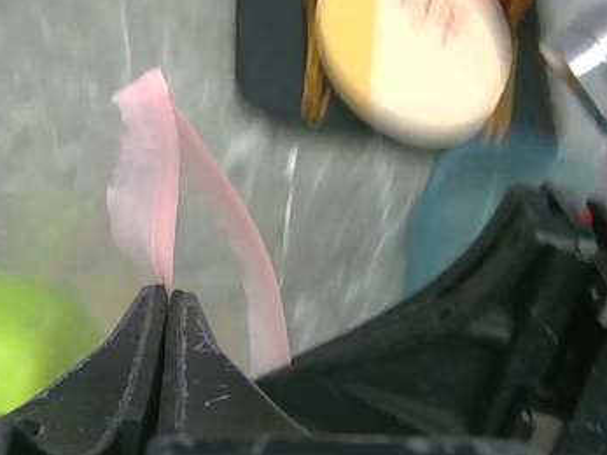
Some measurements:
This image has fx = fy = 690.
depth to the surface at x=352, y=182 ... 0.622 m
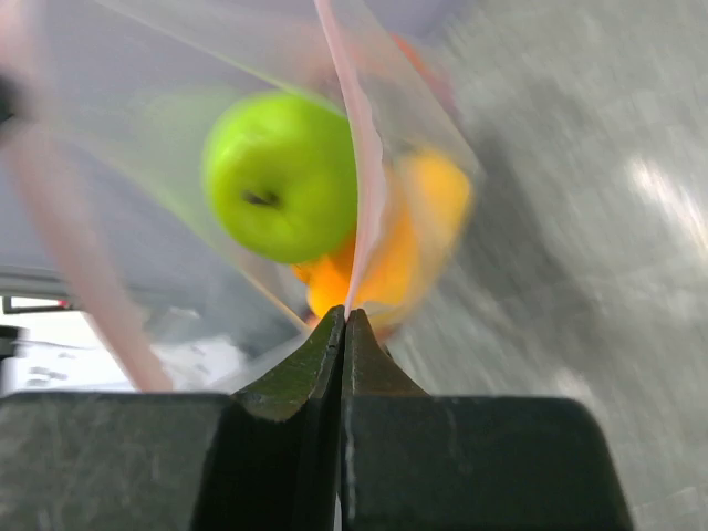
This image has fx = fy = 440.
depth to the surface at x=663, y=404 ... 0.316 m
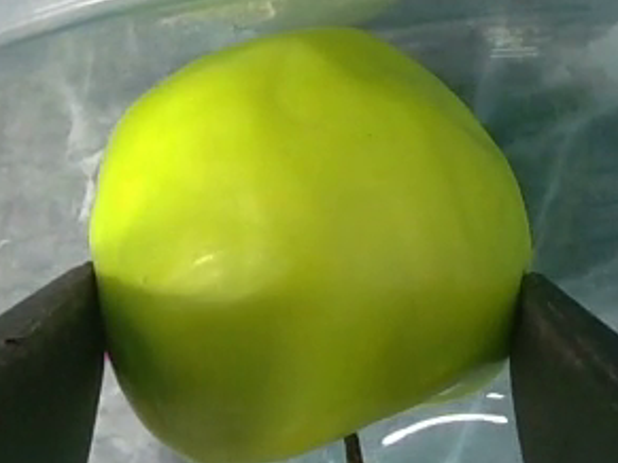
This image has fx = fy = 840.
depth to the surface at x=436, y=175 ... 0.124 m
